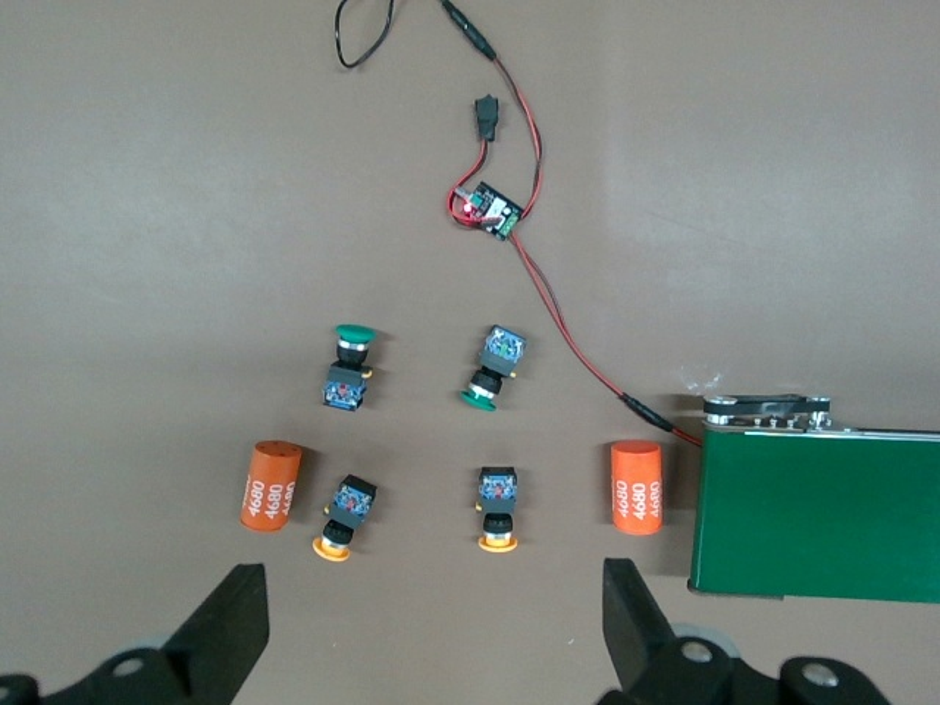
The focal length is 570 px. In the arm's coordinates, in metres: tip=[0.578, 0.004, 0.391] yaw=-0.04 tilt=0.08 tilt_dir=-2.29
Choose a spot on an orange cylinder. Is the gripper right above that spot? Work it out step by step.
Orange cylinder: pixel (275, 458)
Spot straight below the gripper: (484, 365)
Error right in the picture ≈ -0.202 m
Error up in the picture ≈ -0.087 m
Picture right, in the arm's axes = (cos(yaw), sin(yaw)) = (cos(-0.04), sin(-0.04)) = (0.999, -0.040)
Picture up, in the arm's axes = (-sin(yaw), cos(yaw)) = (0.040, 0.999)
Move = error right × picture right + error up × picture up = -0.202 × (0.999, -0.040) + (-0.087) × (0.040, 0.999) = (-0.205, -0.079) m
Goal = tip + move = (0.578, 0.004) + (-0.205, -0.079) = (0.373, -0.075) m
Length of the move = √((-0.205)² + (-0.079)²) = 0.220 m
Lined up (within 0.02 m)? 0.220 ≥ 0.02, so no
